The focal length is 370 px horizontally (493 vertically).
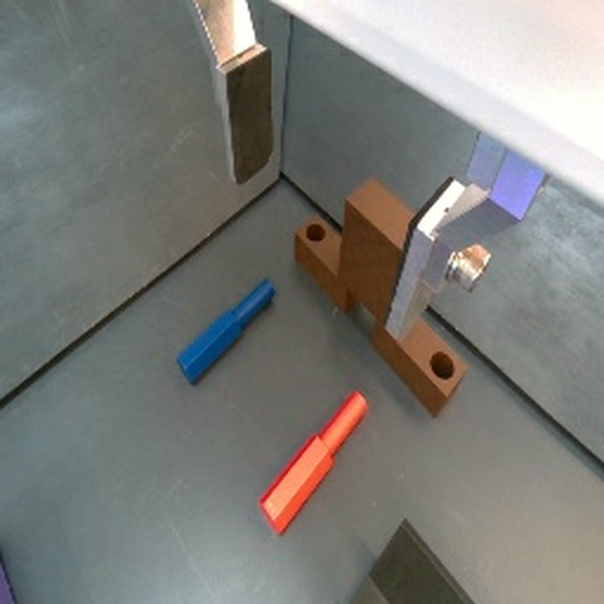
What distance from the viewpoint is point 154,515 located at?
0.885 feet

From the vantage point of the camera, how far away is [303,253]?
36.9cm

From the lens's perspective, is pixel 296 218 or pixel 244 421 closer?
pixel 244 421

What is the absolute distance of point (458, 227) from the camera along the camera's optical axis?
0.319 feet

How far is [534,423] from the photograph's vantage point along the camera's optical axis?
30.5cm

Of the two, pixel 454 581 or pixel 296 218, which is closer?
pixel 454 581

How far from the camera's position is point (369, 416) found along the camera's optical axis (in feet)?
1.01

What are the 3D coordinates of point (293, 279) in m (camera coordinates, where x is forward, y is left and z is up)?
(0.375, 0.001, 0.019)

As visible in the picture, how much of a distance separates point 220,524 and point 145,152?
10.33 inches

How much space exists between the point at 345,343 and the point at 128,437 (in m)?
0.19

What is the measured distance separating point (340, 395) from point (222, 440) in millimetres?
102

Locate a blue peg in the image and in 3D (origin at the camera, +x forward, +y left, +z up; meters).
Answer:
(227, 333), at (0.323, 0.059, -0.019)

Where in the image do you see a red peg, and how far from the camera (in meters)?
[314,461], 0.269 meters

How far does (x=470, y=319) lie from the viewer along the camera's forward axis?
0.33 m

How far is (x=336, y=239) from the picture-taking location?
0.36m

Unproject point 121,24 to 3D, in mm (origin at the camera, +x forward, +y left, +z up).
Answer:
(338, 160, 194)

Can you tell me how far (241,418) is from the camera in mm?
305

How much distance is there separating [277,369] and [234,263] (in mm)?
106

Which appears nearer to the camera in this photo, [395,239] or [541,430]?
[395,239]
